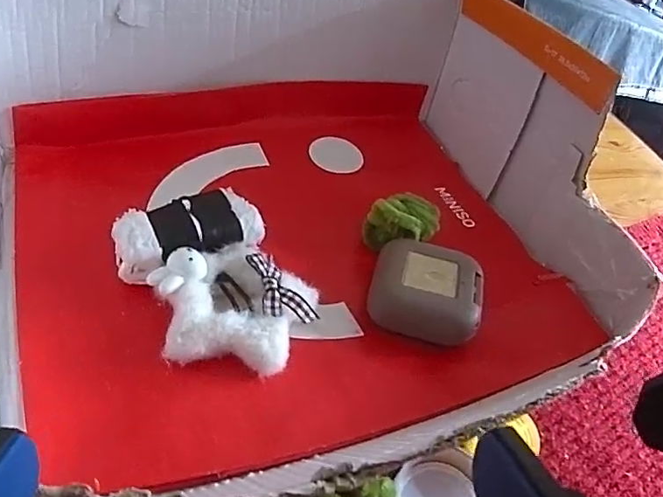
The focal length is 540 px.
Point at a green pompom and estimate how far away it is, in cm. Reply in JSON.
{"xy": [399, 217], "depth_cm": 23.8}
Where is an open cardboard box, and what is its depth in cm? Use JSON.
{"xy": [219, 15], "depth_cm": 26.0}
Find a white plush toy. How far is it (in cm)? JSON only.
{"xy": [222, 326], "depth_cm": 19.2}
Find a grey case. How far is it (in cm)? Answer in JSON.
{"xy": [424, 291], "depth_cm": 21.2}
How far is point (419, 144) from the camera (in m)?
0.325
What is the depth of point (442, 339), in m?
0.210
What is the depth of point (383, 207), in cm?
24.3
